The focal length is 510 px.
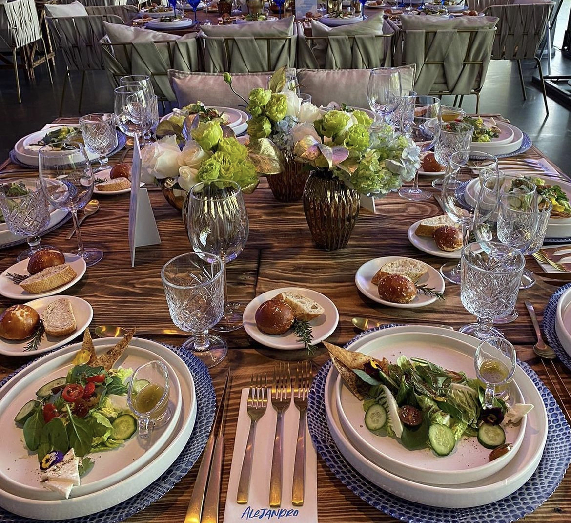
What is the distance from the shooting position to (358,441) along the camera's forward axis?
75 centimetres

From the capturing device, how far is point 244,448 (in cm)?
81

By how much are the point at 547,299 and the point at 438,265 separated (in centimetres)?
26

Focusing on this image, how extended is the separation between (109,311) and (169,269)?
21cm

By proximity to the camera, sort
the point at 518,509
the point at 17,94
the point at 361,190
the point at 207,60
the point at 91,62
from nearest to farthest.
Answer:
1. the point at 518,509
2. the point at 361,190
3. the point at 207,60
4. the point at 91,62
5. the point at 17,94

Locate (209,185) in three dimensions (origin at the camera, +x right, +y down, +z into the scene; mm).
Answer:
(-166, -167, 1109)

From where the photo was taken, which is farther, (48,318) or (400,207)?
(400,207)

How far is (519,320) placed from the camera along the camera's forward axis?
107 cm

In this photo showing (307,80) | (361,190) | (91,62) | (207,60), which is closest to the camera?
(361,190)

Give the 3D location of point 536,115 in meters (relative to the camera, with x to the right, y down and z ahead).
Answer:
(2.40, -1.39, 4.84)

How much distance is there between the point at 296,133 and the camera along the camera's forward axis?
48.5 inches

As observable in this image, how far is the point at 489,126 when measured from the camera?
1.93 metres

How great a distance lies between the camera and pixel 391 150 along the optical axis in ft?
3.93

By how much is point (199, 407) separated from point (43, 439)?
244 millimetres

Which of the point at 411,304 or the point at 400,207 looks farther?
the point at 400,207

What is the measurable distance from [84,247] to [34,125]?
4152mm

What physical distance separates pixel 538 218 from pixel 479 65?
3043 mm

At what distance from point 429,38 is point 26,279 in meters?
3.24

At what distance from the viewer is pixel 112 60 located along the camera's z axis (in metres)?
3.53

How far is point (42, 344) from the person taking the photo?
104cm

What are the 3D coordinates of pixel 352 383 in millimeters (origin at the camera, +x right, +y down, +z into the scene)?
(113, 204, 849)

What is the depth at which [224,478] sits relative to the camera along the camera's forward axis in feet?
2.51

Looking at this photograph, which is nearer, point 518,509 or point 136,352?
point 518,509
